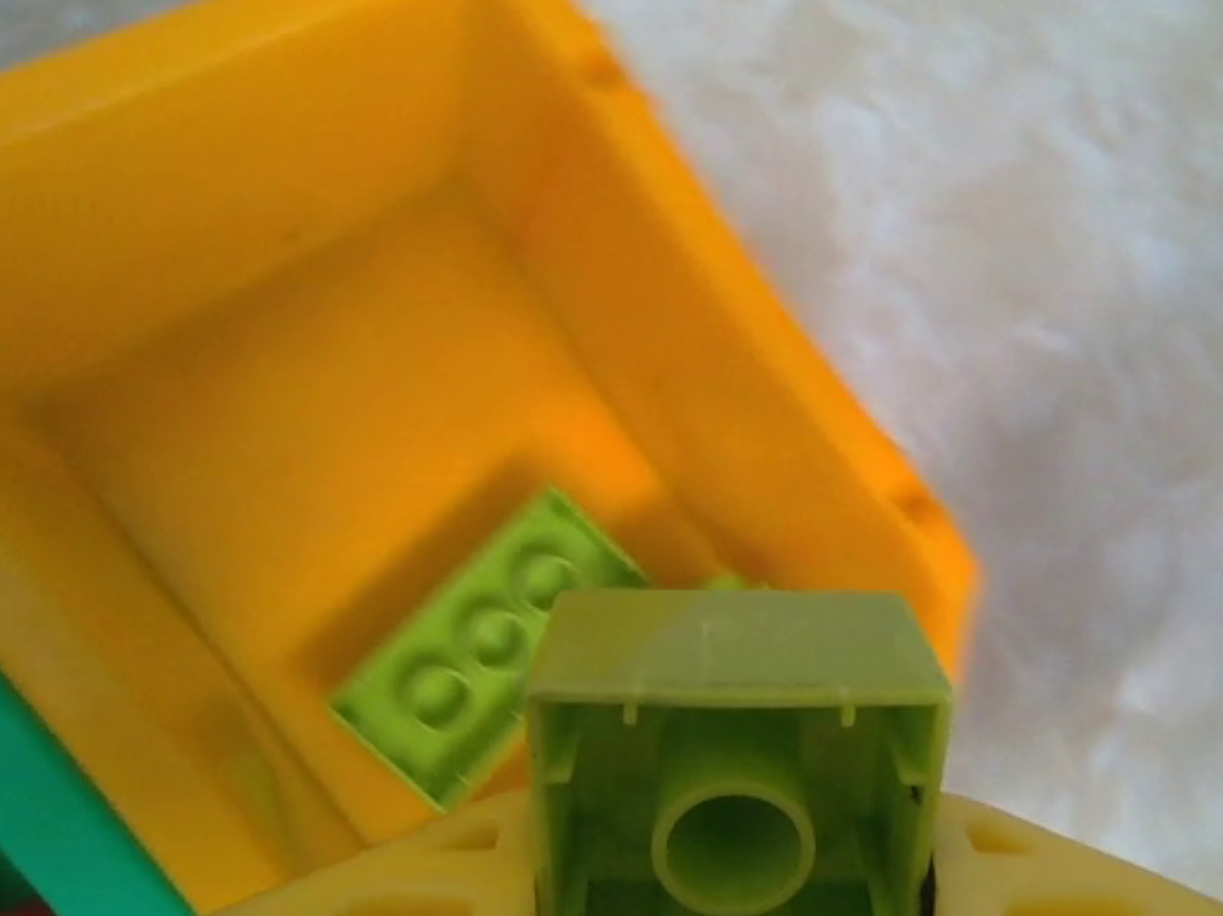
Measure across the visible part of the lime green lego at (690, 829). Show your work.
Physical span ≈ 3.0 cm
Opposite edges: (538, 829), (931, 829)
Span in the image = 931 - 538 = 393 px
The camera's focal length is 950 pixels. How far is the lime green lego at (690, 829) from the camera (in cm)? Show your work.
Distance from the camera = focal length · physical span / span in the image = 950 · 3.0 / 393 = 7.3 cm
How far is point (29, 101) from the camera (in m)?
0.123
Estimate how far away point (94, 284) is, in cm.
16.4
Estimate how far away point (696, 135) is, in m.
0.243
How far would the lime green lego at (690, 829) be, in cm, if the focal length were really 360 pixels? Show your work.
Distance from the camera = focal length · physical span / span in the image = 360 · 3.0 / 393 = 2.7 cm
